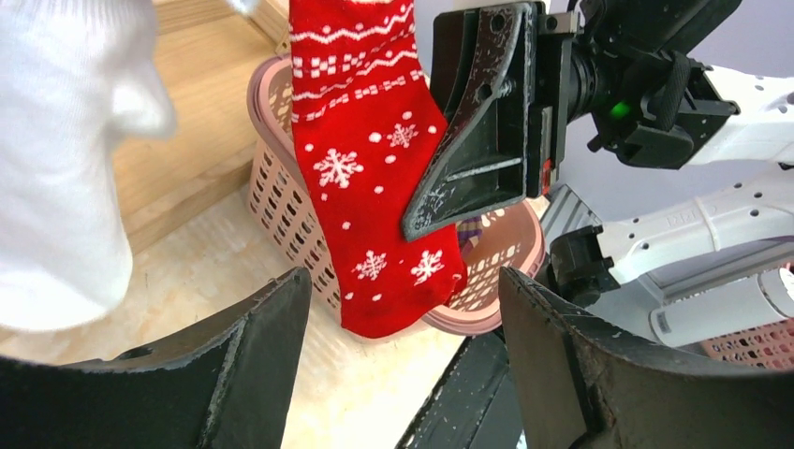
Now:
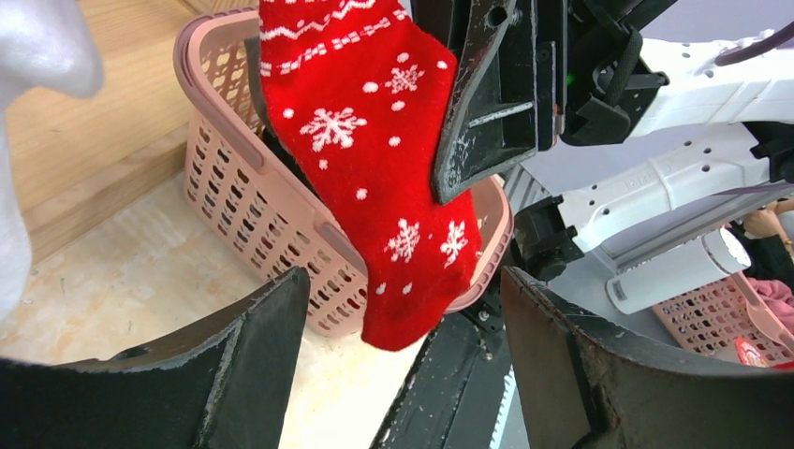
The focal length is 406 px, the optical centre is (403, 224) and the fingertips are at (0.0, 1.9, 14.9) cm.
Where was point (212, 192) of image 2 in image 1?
[270, 207]
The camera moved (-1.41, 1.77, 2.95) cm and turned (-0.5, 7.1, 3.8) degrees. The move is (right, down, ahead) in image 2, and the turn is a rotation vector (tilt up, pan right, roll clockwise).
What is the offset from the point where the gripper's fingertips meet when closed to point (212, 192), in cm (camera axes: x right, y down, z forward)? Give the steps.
Match in image 1: (270, 207)
Lens distortion: small
Without the rotation = (270, 207) rotated by (0.5, -7.1, -3.8) degrees = (211, 214)
Shift in y = 214 - 192 = 22 px
Pixels from centre = 214 - 224 = -10 px
Depth = (focal length * move down - pixels from centre * move ahead) / shift = (406 * 1.77 - (-10) * 2.95) / 22 = (718.62 - (-29.5)) / 22 = 748.12 / 22 = 34.0 cm
Right of the camera: about -16.2 cm
Down from the camera: about -2.7 cm
From the fingertips = (right, down, depth) - fingertips = (-16.2, -2.7, 34.0) - (0.0, 1.9, 14.9) = (-16.2, -4.6, 19.1) cm
Is that point where the fingertips would close? no
